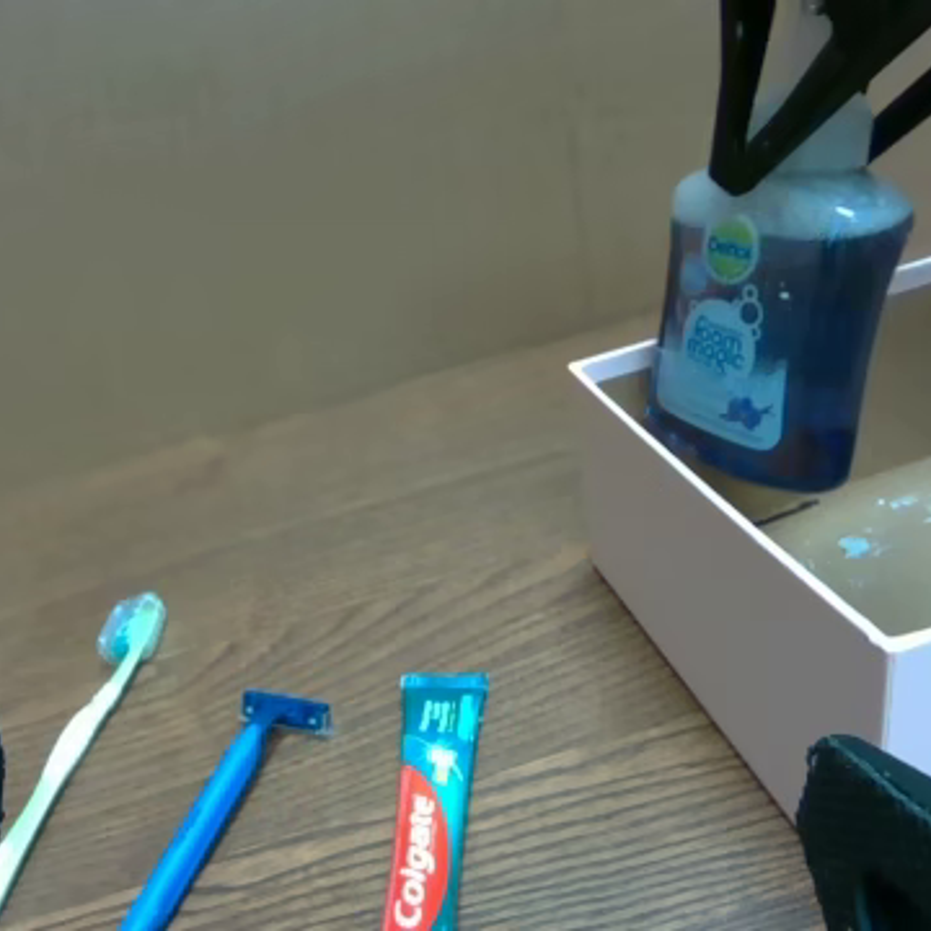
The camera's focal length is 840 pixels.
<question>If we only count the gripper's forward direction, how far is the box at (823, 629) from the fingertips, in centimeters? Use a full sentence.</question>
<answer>Depth-wise, along the approach, the box at (823, 629) lies in front of the fingers by 9.9 centimeters.</answer>
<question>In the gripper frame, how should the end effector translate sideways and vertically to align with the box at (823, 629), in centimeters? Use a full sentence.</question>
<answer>Aligning the claw with the box at (823, 629) in gripper coordinates takes 10.6 centimeters to the right and 5.5 centimeters down.</answer>
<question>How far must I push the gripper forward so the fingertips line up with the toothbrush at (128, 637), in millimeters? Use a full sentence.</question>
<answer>Along where the gripper points, the separation between its tips and the toothbrush at (128, 637) is 260 millimeters.</answer>
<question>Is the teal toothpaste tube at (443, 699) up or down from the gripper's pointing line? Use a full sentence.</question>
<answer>For pointing at the teal toothpaste tube at (443, 699), the required vertical shift in the gripper's own frame is down.</answer>
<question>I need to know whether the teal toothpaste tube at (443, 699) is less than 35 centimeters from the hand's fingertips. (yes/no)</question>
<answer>yes</answer>
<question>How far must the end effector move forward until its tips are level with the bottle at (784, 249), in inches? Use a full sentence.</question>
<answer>Projected onto the approach axis, the distance from the fingertips to the bottle at (784, 249) comes to 7.5 inches.</answer>
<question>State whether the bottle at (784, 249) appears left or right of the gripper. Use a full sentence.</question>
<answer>Relative to my fingers, the bottle at (784, 249) is on my right.</answer>
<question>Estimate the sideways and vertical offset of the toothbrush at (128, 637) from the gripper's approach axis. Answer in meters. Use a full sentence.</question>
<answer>To center the toothbrush at (128, 637) on the tool axis, the gripper moves 0.133 meters to the left and 0.182 meters down.</answer>
